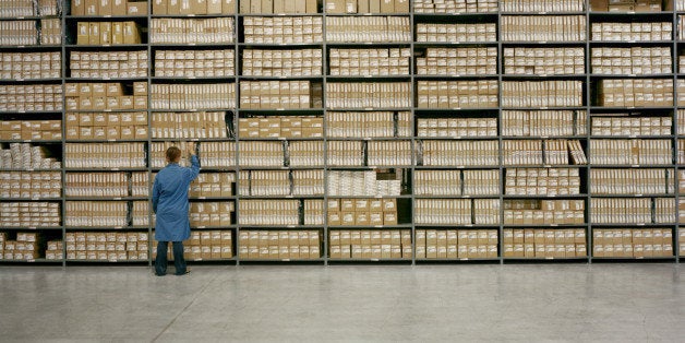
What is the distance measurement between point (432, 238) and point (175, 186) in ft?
9.34

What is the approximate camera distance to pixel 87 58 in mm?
6445

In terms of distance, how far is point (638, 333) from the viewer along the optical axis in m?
3.89

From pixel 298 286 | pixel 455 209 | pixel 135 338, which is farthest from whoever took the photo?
pixel 455 209

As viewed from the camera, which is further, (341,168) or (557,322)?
(341,168)

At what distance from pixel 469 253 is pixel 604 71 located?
2.55 metres

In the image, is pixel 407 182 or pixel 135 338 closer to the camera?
pixel 135 338

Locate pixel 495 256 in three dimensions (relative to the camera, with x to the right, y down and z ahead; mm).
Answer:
(1724, 951, 6402)

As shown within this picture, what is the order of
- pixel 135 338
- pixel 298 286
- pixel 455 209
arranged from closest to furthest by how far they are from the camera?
pixel 135 338 < pixel 298 286 < pixel 455 209

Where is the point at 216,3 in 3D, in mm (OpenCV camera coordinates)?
(-1428, -1898, 6449)

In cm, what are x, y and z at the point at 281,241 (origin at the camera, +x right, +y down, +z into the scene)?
(-68, 79, 641)

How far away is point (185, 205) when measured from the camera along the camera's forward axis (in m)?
5.98

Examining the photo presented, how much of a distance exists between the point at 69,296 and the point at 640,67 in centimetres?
638

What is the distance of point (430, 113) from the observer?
6.92 meters

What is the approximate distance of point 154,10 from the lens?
6.43 metres

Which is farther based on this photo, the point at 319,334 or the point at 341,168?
the point at 341,168

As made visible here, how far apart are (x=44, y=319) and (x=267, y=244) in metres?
2.55

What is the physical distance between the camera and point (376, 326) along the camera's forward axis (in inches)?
161

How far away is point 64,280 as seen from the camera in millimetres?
5809

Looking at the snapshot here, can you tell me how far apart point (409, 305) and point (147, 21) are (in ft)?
14.4

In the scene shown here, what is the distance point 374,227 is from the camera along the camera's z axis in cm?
650

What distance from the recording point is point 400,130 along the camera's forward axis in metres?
6.39

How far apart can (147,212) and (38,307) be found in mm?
1865
